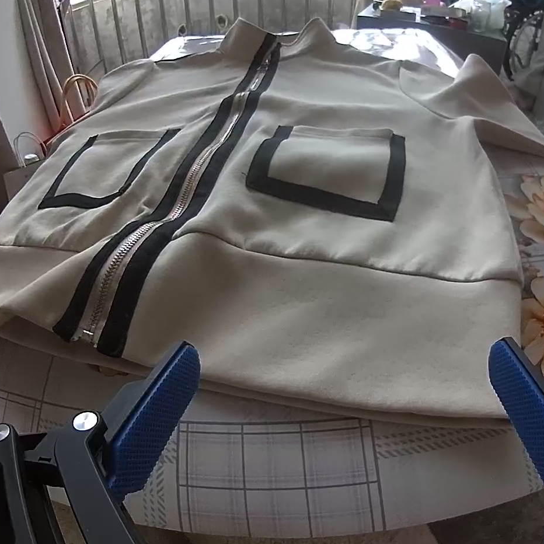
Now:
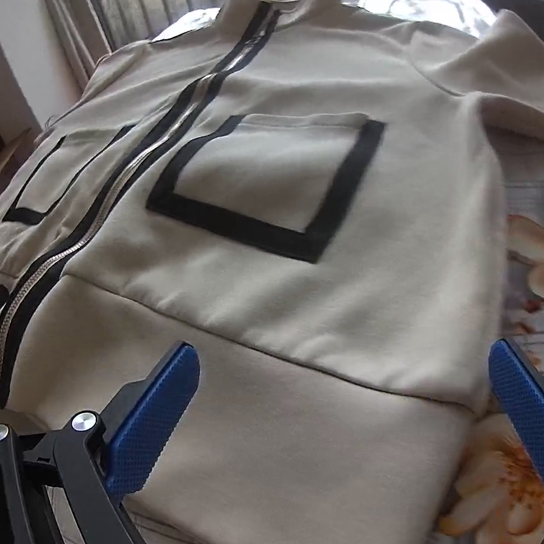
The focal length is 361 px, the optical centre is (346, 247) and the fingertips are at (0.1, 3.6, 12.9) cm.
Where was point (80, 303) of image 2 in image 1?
[209, 253]
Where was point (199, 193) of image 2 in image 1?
[291, 177]
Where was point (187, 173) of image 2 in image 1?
[276, 162]
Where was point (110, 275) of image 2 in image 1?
[233, 233]
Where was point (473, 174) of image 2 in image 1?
[477, 168]
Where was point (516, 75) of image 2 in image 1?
[485, 103]
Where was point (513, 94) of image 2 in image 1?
[488, 117]
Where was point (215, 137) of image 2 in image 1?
[281, 139]
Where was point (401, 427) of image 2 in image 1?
[487, 295]
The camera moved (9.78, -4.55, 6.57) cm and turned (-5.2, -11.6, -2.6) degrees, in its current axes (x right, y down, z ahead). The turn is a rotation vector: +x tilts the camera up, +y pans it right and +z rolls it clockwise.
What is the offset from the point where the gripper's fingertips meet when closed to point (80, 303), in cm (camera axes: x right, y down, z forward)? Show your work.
Same point in image 1: (209, 253)
Lens distortion: too large to triangulate
Estimated depth: about 14.4 cm
Right of the camera: about -13.5 cm
Down from the camera: about 2.8 cm
From the fingertips = (right, down, depth) - fingertips = (-13.5, 2.8, 14.4) - (0.1, 3.6, 12.9) = (-13.6, -0.8, 1.5) cm
Between the fingers? no
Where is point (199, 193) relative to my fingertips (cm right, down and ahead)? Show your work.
Same point in image 1: (291, 177)
Lens distortion: small
With the camera's turn undone = (291, 177) rotated by (5.2, 11.6, 2.6) degrees = (368, 142)
Disparity in x = 368 - 199 = 169 px
Pixels from centre = 368 - 346 = 22 px
Depth = (focal length * move right - pixels from centre * move ahead) / disparity = (361 * 9.78 - 22 * 6.57) / 169 = (3530.58 - 144.54) / 169 = 3386.04 / 169 = 20.0 cm
Right of the camera: about -8.7 cm
Down from the camera: about -3.2 cm
From the fingertips = (right, down, depth) - fingertips = (-8.7, -3.2, 20.0) - (0.1, 3.6, 12.9) = (-8.8, -6.8, 7.1) cm
Between the fingers? no
